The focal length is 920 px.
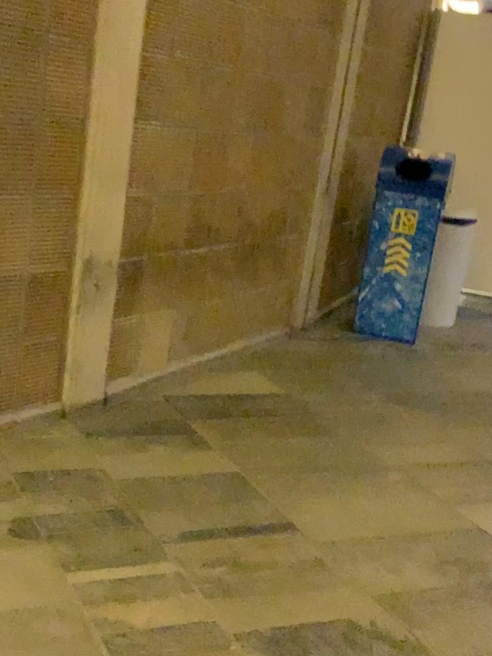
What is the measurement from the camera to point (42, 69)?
114 inches

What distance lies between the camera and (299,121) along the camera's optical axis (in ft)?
14.9

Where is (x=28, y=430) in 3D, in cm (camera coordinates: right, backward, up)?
(-75, -316, -36)

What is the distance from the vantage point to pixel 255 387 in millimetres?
3990

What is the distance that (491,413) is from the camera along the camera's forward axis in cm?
413

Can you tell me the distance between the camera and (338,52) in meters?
4.77

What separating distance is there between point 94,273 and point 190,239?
694mm

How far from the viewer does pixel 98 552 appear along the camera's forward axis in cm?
243

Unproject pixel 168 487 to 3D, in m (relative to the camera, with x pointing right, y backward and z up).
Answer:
(-0.24, -2.90, -0.50)

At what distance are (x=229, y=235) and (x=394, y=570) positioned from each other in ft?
6.61

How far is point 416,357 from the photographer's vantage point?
4.97 metres

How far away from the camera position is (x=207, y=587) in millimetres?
2339

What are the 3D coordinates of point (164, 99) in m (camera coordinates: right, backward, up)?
(-0.31, -3.47, 0.86)

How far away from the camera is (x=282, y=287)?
4827mm

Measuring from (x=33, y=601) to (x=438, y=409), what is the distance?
237 cm
